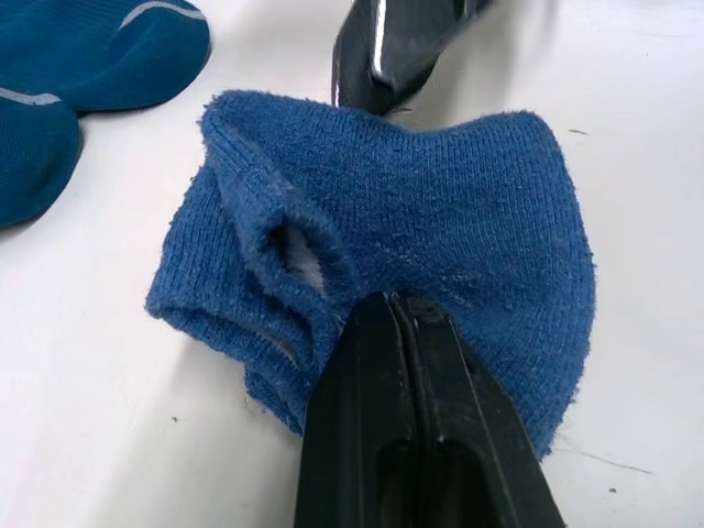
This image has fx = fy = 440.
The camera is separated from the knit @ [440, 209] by 3.8 inches.
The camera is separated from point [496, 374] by 3.2 inches.
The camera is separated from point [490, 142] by 3.8 inches.
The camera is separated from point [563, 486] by 3.5 inches.
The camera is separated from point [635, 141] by 5.4 inches.
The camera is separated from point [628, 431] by 3.7 inches.
